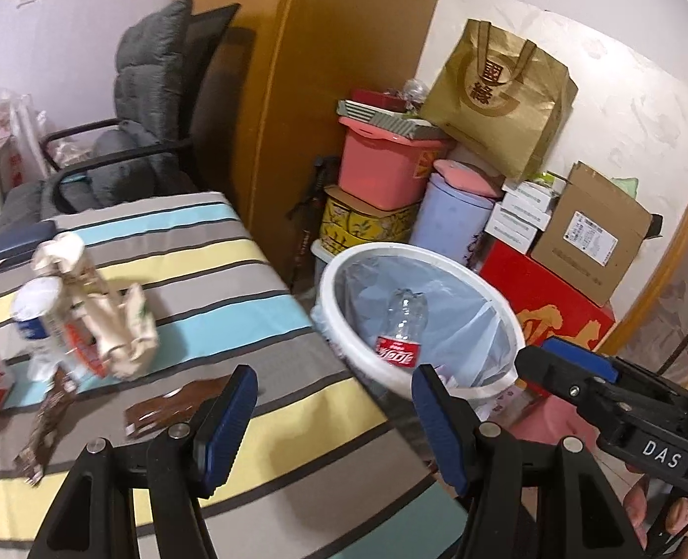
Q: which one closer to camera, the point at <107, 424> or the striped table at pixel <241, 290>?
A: The point at <107, 424>
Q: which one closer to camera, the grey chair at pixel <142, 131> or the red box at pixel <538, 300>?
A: The grey chair
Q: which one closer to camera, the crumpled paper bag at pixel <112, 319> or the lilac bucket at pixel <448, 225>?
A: The crumpled paper bag
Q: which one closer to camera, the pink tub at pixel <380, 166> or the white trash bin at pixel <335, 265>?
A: The white trash bin
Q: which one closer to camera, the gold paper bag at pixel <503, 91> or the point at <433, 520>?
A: The point at <433, 520>
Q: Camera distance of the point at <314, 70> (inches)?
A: Approx. 22.2 inches
